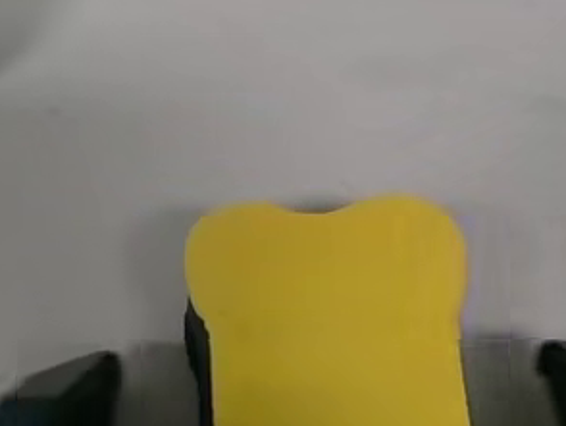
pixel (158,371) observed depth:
10.4 centimetres
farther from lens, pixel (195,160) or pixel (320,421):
pixel (195,160)
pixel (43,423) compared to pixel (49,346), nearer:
pixel (43,423)
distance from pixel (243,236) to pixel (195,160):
2.2 centimetres
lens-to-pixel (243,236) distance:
9.4 centimetres
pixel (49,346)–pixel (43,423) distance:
3.0 centimetres
